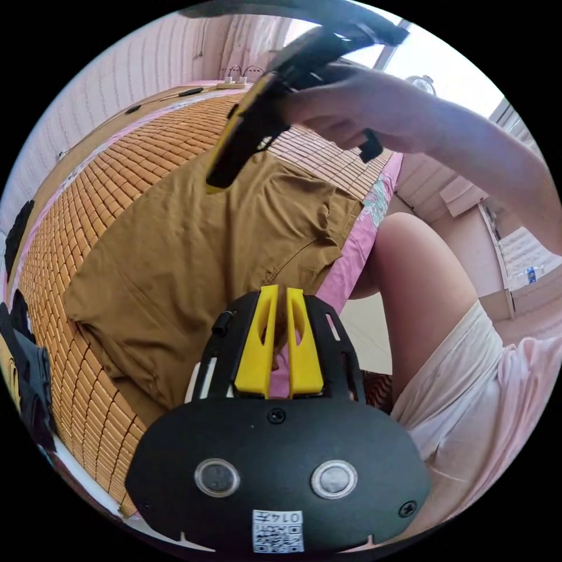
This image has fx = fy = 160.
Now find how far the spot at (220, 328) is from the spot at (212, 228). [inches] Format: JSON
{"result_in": 6.2}
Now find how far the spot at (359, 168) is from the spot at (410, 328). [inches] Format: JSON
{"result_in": 14.8}
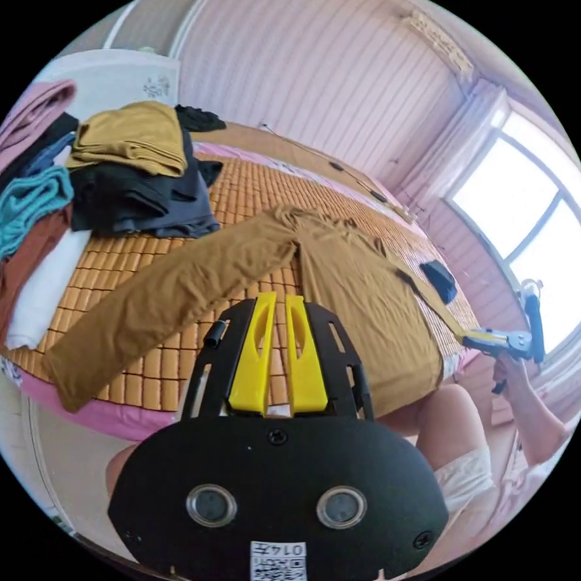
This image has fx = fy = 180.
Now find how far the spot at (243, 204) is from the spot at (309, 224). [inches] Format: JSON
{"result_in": 7.2}
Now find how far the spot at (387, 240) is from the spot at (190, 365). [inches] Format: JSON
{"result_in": 30.8}
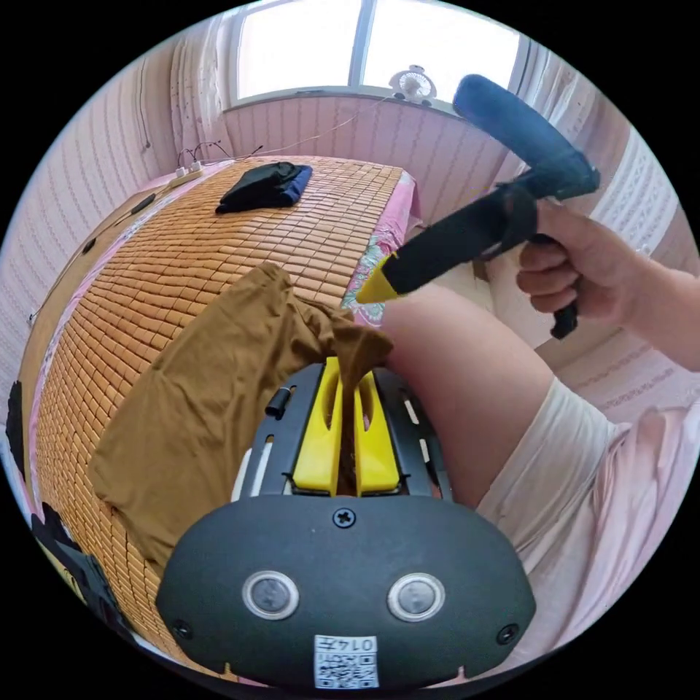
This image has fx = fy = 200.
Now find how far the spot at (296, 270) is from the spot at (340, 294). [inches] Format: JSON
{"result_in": 3.3}
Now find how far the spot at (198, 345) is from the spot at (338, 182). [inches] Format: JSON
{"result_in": 22.8}
